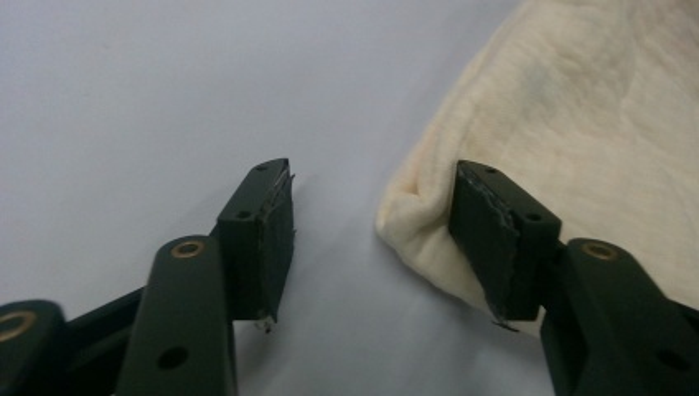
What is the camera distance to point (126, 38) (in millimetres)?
137

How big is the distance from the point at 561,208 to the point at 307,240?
7.8 cm

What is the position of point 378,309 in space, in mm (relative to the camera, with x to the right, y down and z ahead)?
(9, 31, 100)

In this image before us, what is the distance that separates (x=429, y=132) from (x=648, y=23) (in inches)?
5.42

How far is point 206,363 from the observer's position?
0.049 metres

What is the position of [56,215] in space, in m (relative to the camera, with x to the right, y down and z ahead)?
(-0.084, 0.005, 0.102)

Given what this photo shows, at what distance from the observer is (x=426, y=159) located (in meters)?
0.105

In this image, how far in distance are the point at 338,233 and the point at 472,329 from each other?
0.047 metres

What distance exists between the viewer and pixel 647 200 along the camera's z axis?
11.6 cm

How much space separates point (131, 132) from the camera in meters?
0.118

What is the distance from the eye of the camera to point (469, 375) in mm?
95

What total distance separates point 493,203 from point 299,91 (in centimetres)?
8.5

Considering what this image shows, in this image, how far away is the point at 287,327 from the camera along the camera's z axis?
0.095 m

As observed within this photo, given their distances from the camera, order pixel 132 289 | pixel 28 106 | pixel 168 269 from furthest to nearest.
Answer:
pixel 28 106, pixel 132 289, pixel 168 269

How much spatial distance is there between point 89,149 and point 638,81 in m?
0.214

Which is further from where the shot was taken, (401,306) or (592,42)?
(592,42)

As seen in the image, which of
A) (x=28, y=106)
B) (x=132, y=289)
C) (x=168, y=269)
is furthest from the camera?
(x=28, y=106)

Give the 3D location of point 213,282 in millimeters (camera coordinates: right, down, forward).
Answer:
(-24, 15, 63)

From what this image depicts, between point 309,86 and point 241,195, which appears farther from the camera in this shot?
point 309,86

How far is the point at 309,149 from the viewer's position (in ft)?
0.403

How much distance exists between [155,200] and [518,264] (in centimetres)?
10.0

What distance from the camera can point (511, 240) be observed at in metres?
0.073

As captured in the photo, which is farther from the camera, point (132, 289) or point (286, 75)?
point (286, 75)
